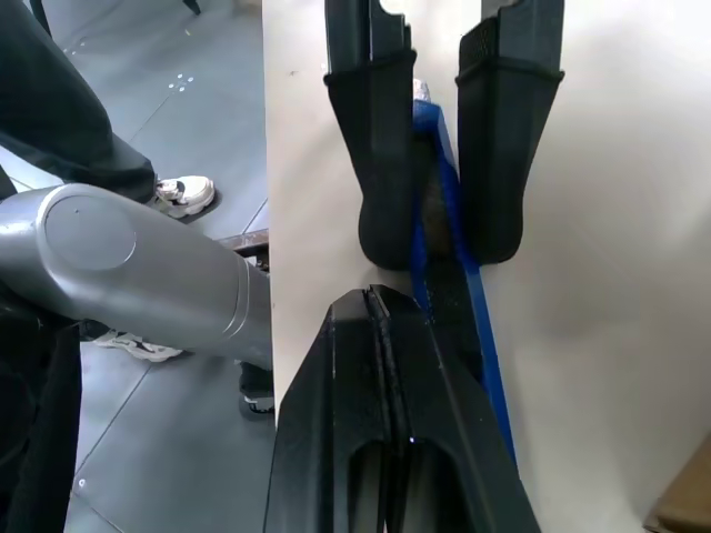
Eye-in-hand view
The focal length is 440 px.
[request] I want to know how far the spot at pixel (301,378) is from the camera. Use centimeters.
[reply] 6.6 cm
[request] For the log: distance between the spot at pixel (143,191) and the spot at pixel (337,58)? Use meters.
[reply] 0.877 m
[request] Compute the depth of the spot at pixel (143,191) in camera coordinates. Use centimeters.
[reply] 85.9 cm
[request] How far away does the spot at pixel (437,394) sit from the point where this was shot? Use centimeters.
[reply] 6.1 cm
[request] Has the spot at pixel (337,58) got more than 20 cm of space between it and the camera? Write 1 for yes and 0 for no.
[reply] 0
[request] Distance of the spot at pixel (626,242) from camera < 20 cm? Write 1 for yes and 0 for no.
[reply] 1
